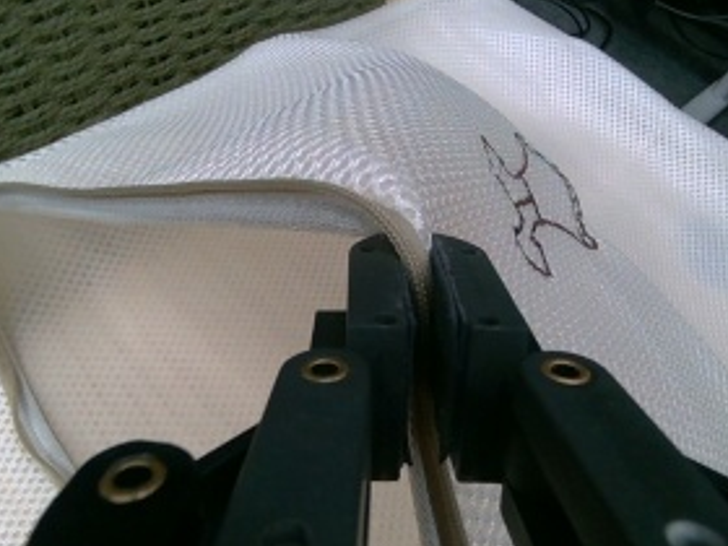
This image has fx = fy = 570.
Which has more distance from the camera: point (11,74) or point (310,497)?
Point (11,74), by depth.
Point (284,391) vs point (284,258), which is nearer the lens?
Point (284,391) is in front.
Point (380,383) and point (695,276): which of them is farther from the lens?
The farther one is point (695,276).
